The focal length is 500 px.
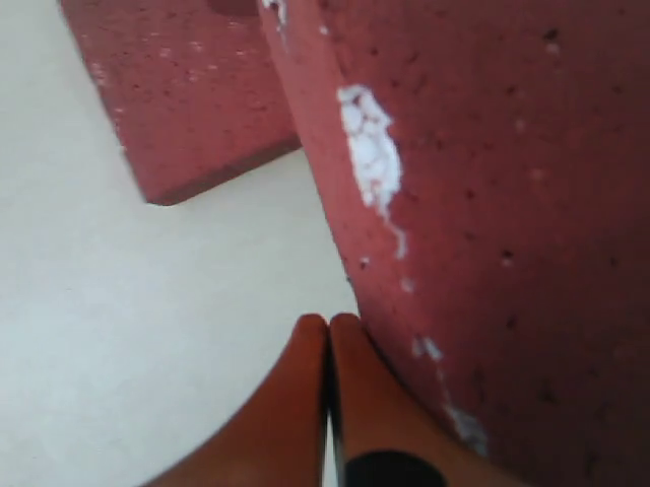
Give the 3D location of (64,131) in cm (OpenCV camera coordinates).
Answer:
(-13.2, -4.6, 25.7)

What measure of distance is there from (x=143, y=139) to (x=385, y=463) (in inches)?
7.21

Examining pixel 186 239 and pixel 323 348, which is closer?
pixel 323 348

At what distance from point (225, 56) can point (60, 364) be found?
0.569ft

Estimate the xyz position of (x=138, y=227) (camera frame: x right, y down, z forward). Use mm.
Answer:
(-95, 4, 258)

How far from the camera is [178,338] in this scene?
258 mm

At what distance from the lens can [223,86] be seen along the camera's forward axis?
0.706 feet

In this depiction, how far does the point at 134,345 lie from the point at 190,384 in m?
0.04

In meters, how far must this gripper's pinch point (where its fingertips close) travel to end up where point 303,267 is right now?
0.14

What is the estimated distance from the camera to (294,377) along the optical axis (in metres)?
0.09

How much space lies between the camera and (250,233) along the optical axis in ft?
0.86

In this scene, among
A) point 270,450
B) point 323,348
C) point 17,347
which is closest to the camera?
point 270,450

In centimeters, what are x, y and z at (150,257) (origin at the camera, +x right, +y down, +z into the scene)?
(-8.9, 1.9, 25.8)

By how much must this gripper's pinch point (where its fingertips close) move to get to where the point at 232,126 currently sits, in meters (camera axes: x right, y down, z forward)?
(-0.041, -0.072, 0.095)

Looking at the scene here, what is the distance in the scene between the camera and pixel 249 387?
0.854 ft

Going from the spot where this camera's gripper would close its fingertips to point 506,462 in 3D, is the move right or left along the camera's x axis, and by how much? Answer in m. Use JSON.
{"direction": "right", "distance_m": 0.027}

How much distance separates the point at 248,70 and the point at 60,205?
0.403ft

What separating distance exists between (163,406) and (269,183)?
12.7 cm

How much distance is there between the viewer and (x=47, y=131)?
0.842 feet

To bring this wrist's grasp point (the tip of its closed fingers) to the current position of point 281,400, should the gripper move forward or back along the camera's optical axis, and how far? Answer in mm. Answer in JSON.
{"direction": "back", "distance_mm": 40}

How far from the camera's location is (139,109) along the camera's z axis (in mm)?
212

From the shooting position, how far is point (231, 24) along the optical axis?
0.709 ft

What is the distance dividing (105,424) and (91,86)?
0.17 m

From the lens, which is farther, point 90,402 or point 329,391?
point 90,402

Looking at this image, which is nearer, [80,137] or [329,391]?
[329,391]

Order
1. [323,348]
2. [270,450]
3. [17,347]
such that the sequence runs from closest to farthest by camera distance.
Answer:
[270,450] < [323,348] < [17,347]

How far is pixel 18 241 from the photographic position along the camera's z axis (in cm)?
25.4
